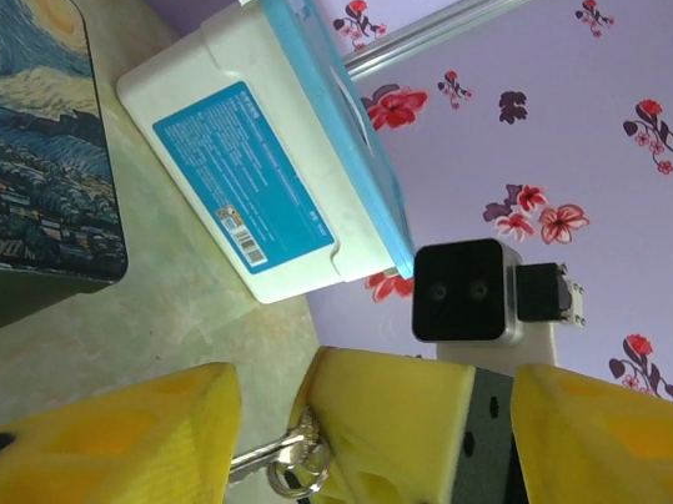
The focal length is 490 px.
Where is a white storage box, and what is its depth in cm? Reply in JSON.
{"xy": [249, 110], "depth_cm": 44.0}
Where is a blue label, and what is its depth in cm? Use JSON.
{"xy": [221, 141], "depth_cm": 45.6}
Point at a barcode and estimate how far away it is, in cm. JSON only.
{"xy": [246, 242], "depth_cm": 50.4}
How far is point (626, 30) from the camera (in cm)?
75.8
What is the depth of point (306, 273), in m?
0.52
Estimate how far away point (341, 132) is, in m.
0.43
